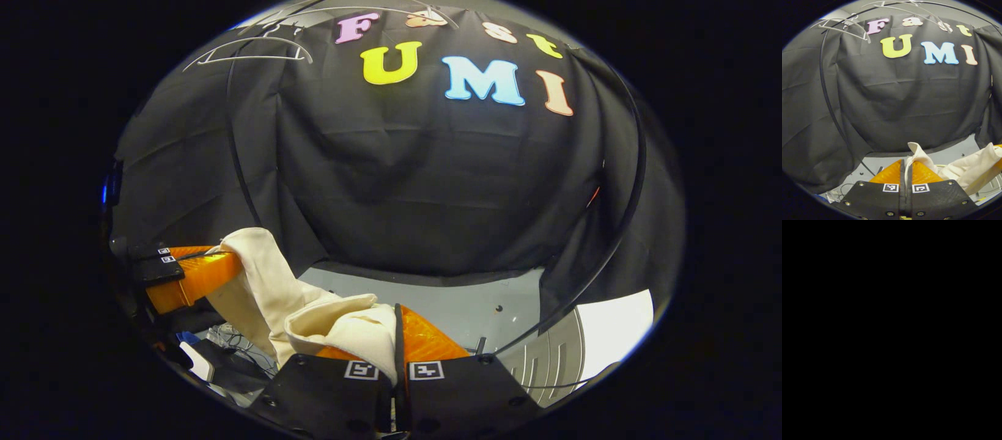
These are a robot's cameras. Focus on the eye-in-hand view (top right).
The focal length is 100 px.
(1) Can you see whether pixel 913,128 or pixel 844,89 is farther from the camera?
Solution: Pixel 913,128.
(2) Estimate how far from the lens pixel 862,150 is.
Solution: Roughly 116.2cm.
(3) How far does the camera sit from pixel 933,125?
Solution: About 98.8cm.
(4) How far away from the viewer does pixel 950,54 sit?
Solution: Looks like 67.9cm.
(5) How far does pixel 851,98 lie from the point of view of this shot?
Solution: It's about 90.4cm away.
